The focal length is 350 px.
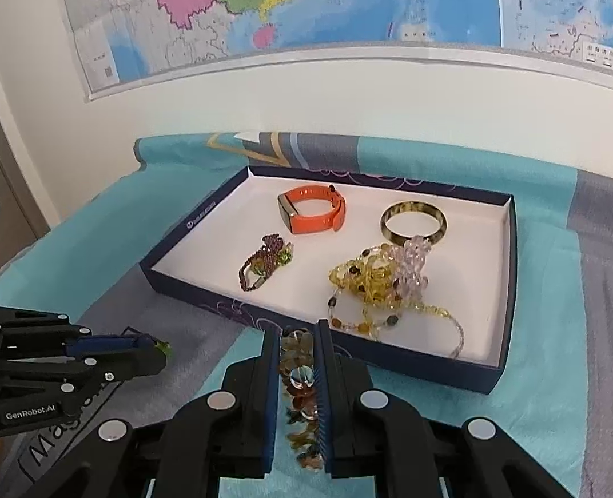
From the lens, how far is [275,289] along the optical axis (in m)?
0.283

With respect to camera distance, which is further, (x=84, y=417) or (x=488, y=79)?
(x=488, y=79)

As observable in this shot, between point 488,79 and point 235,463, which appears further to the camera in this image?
point 488,79

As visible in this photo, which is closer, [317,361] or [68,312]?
[317,361]

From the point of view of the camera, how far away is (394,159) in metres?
0.375

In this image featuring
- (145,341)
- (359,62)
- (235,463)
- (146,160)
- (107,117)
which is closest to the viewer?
(235,463)

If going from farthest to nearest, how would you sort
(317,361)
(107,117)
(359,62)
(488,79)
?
(107,117)
(359,62)
(488,79)
(317,361)

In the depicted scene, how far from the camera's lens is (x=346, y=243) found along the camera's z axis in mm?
312

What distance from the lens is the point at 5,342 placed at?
0.150m

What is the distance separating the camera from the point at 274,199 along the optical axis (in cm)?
39.2

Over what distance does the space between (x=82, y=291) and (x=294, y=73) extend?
0.355 m

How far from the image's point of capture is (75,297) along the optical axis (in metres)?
0.316

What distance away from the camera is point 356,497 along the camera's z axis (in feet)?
0.496

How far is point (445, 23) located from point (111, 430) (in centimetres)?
38.5

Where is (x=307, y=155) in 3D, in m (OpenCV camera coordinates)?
(0.002, -0.117, 0.430)

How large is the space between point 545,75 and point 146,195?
0.531m

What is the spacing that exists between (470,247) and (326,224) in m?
0.133

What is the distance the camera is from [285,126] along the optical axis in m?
0.448

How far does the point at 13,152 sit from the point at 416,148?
1.448 meters

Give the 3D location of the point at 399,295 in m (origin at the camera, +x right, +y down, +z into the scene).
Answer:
(0.068, 0.034, 0.248)

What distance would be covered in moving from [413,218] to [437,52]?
17.4 centimetres

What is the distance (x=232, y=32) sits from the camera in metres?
0.390

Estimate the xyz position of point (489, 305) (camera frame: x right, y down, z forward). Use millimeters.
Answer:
(135, 42, 232)
